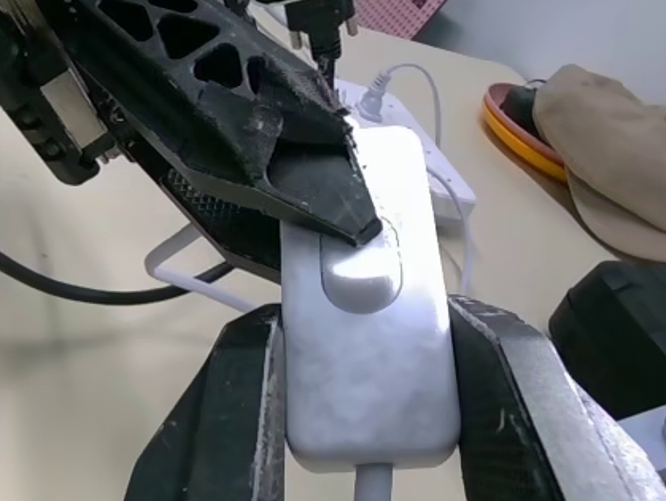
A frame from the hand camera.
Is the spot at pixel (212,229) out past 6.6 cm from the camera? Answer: Yes
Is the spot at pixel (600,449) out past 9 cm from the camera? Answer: No
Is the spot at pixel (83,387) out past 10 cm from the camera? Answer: Yes
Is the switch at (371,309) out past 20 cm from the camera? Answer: No
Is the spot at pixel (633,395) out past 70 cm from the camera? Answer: No
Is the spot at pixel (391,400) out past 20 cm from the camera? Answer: No
